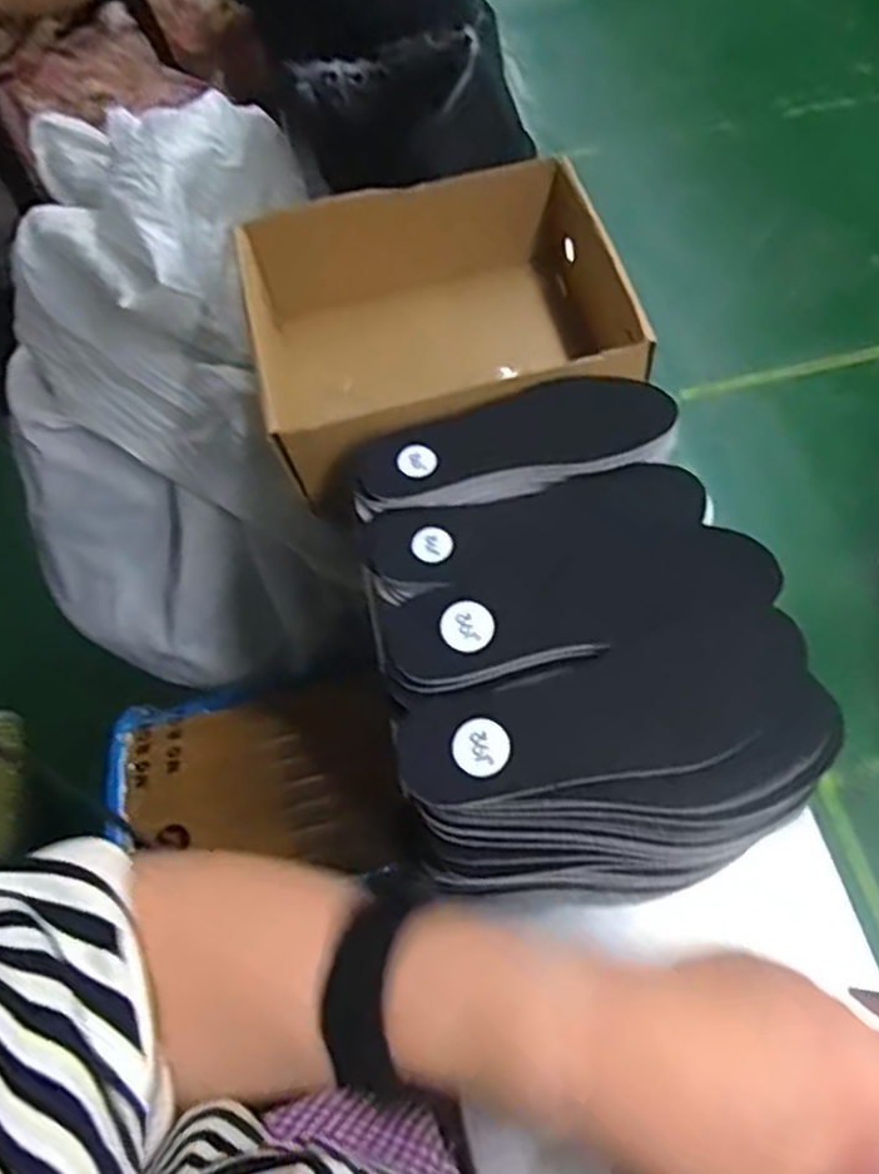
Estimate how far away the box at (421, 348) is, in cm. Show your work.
Edge pixels: (257, 377), (614, 245)
Physical size ≈ 29.7 cm
Apparent size = √((614 − 257)² + (377 − 245)²) = 381 px
Focal length ≈ 820 px
Depth = focal length × physical size ÷ apparent size = 820 × 29.7 ÷ 381 = 63.9 cm
